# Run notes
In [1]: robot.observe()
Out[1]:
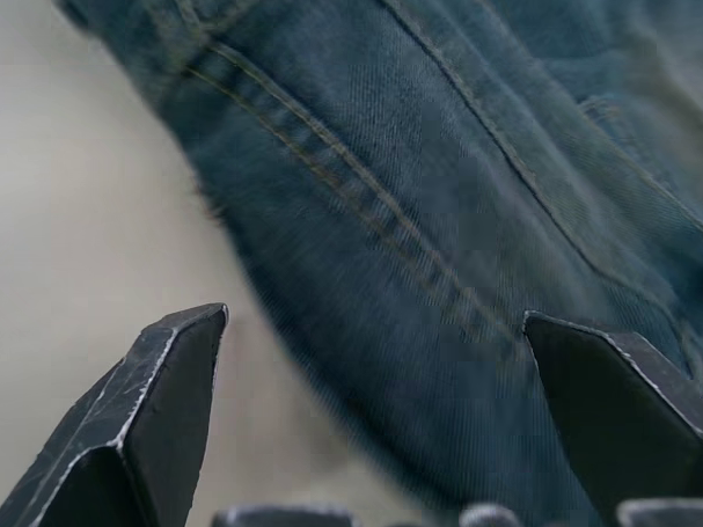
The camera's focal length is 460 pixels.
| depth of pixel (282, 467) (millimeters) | 106 |
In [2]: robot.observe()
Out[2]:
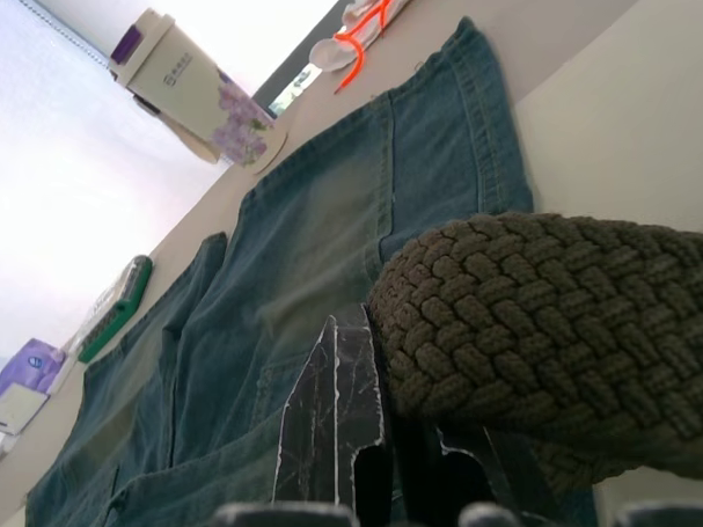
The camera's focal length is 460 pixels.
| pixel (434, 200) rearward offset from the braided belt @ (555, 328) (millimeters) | 176 |
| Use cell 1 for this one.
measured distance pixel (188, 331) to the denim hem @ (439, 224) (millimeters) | 64 |
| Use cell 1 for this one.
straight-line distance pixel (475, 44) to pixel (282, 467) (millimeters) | 131 |
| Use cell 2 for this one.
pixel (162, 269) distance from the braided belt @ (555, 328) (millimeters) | 659 |
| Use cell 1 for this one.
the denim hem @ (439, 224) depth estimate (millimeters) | 113 |
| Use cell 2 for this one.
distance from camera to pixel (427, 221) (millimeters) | 231 |
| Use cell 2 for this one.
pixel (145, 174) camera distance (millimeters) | 873 |
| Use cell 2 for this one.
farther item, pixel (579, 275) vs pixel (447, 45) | pixel (447, 45) |
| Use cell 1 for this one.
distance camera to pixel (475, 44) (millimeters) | 139 |
